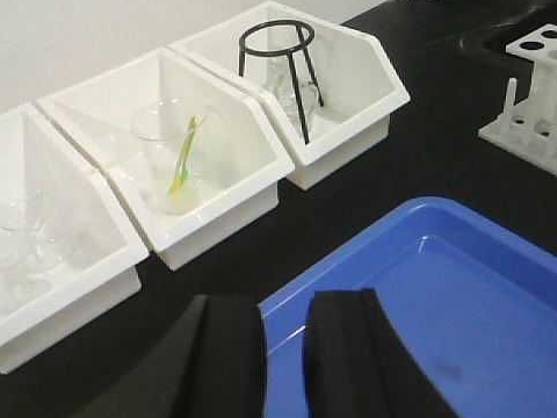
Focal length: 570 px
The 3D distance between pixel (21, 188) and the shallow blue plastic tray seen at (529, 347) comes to 0.506 meters.
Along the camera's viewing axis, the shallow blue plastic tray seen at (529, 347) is 0.434 meters out.
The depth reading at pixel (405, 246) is 0.520 meters.
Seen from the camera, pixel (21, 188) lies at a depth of 0.612 meters.
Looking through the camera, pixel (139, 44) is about 0.717 meters away.
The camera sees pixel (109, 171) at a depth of 0.487 meters.
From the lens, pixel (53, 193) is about 0.555 meters away.
